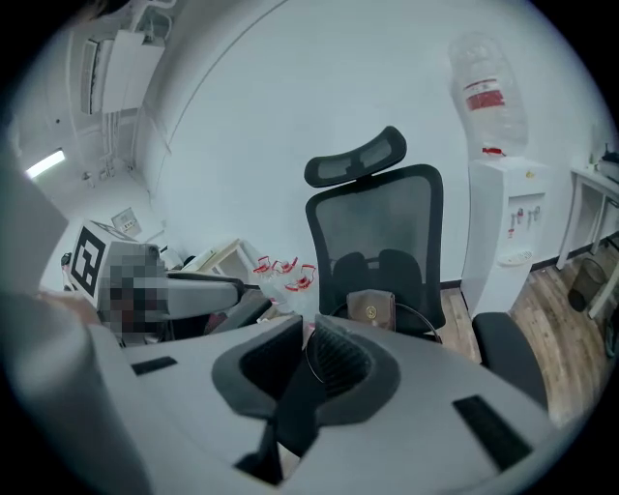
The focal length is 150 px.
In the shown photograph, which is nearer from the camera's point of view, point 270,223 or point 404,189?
point 404,189

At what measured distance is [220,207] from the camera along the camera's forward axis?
1214 mm

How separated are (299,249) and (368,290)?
688mm

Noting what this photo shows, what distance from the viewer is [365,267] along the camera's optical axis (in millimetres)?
494

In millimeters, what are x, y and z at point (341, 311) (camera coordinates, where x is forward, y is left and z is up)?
(552, -133, -269)

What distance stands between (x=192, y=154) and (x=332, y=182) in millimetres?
1434

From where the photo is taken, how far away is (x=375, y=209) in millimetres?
486

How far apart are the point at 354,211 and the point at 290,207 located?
513 millimetres

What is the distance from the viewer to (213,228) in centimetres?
141.2

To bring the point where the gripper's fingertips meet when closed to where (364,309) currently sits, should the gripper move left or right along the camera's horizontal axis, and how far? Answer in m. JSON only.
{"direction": "right", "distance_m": 0.195}

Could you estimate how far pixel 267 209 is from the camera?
1017mm

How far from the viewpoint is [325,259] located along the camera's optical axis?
0.59 m

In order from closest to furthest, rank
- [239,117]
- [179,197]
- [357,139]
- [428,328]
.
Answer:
[428,328], [357,139], [239,117], [179,197]

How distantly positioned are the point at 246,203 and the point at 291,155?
0.54 m

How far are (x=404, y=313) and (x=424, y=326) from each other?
88mm

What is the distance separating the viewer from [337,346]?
8.2cm

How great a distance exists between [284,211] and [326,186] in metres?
0.52

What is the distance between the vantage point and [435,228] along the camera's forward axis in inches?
14.21

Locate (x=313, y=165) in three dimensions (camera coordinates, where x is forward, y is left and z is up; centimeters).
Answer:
(51.5, -1.8, 30.4)

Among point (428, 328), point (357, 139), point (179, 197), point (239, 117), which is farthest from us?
point (179, 197)

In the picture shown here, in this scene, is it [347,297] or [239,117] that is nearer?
[347,297]

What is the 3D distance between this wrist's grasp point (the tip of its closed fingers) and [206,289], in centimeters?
8.5

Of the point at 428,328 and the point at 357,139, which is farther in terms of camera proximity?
the point at 357,139

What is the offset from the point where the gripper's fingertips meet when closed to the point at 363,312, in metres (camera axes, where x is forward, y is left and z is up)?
(0.350, -0.192, -0.178)

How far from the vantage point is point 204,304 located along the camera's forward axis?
109 millimetres

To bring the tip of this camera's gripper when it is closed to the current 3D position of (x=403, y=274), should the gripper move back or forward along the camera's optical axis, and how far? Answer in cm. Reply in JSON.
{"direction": "forward", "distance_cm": 31.2}

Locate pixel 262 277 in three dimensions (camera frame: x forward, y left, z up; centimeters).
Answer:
(112.5, 37.3, -26.1)
